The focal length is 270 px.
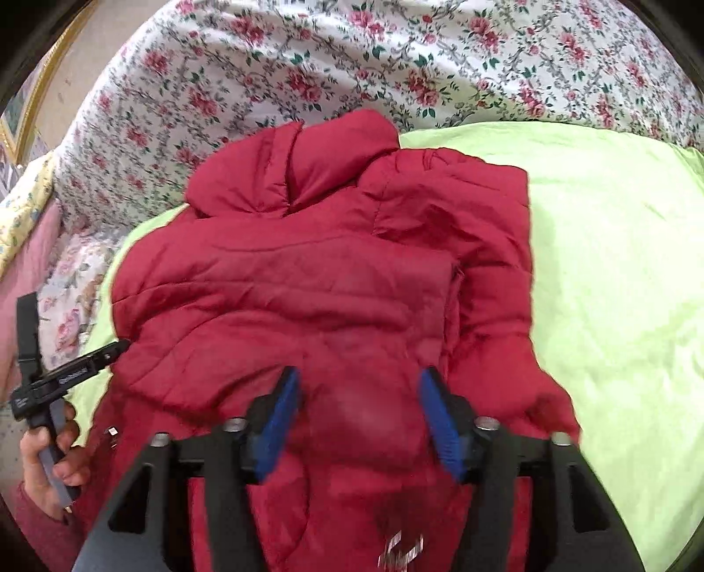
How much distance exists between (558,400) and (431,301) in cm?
8.7

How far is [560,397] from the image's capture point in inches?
4.03

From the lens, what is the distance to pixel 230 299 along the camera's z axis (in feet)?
0.468

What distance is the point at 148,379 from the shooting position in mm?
130

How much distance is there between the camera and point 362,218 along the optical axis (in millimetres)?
158

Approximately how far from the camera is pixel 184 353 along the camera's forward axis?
137 mm

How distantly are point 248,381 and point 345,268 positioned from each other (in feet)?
0.252

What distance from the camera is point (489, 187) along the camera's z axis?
0.145 meters

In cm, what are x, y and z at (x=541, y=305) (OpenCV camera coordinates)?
(12.9, 0.3, 15.8)

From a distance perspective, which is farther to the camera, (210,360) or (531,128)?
(531,128)

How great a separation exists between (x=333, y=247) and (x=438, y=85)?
0.272m

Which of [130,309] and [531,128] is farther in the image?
[531,128]

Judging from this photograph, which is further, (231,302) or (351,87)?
(351,87)

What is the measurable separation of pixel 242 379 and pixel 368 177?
198 mm

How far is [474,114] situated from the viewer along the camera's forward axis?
0.863 ft

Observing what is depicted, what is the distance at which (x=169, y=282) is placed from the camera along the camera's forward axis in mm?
146

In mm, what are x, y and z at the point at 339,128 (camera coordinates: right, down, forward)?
(-19, -175, 233)

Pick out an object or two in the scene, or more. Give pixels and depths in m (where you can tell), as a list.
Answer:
- floral bedspread (308,57)
- hood (299,172): 0.243 m
